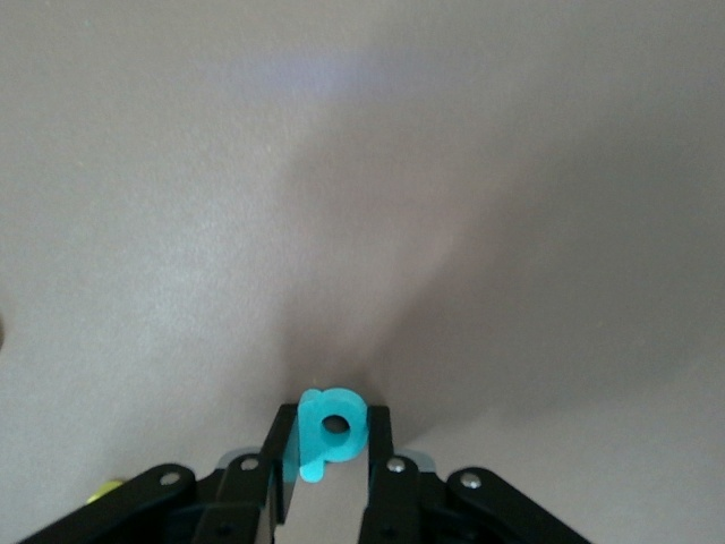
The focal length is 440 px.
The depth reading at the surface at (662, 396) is 15.3 centimetres.
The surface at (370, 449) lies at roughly 12.9 centimetres from the camera.
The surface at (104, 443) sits 16.3 centimetres from the camera.
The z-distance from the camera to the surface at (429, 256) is 14.6 centimetres.
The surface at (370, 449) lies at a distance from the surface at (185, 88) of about 12.6 centimetres.
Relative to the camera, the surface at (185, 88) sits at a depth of 13.9 centimetres.
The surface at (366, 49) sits 13.5 centimetres from the camera.
